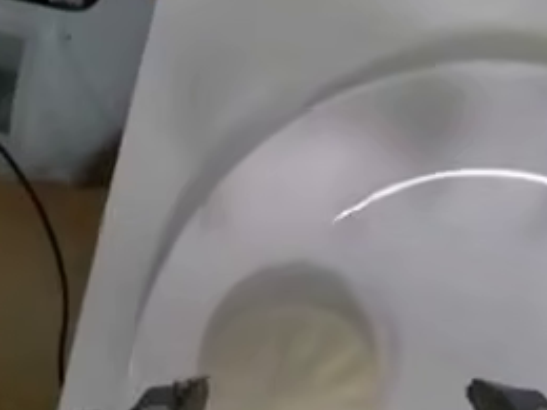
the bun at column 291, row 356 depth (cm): 31
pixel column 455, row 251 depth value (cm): 31
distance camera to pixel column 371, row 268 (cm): 32
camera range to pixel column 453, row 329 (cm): 31
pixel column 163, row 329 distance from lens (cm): 31
